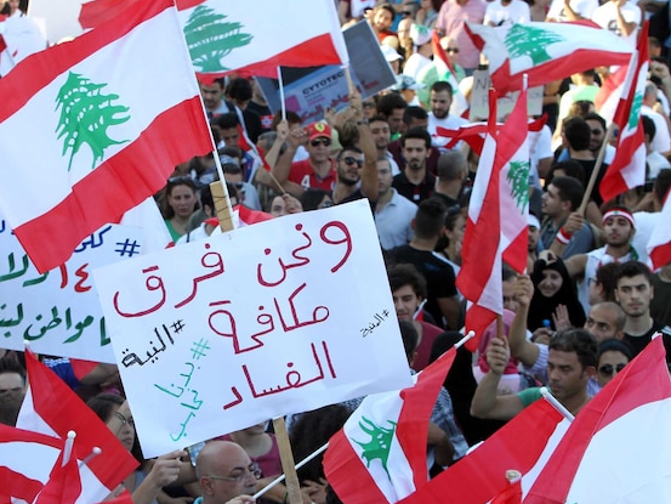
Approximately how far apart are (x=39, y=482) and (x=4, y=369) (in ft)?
5.36

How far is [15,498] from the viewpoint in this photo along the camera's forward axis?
6681 mm

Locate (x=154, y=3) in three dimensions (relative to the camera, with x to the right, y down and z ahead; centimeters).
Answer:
(-69, -95, 635)

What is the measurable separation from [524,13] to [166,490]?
11851 mm

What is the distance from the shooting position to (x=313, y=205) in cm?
1126

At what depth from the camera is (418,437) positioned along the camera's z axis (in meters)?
6.68

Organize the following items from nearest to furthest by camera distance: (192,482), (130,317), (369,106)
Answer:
(130,317) < (192,482) < (369,106)

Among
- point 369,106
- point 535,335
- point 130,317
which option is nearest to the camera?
point 130,317

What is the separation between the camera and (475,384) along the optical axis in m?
8.54

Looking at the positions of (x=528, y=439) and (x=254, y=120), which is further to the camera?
(x=254, y=120)

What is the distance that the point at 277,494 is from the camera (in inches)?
297

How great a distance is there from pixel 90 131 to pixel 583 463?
2.23m

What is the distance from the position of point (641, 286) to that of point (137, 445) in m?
3.19

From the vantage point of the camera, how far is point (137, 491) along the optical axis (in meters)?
6.51

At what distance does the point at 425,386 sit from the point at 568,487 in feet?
3.84

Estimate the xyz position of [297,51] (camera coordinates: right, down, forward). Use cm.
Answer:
(-22, -118, 983)

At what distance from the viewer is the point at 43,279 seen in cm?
818

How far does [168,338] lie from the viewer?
5832 mm

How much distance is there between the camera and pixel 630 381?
226 inches

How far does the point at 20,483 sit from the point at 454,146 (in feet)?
26.0

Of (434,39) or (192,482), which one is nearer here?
(192,482)

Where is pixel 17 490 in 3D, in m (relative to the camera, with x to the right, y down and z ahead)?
(-1.27, 0.95, 6.67)

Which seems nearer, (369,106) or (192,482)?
(192,482)
